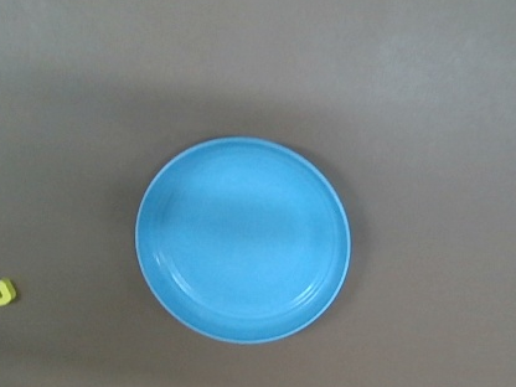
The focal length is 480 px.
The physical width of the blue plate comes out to 7.7 inches.
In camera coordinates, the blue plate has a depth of 18.1 inches.
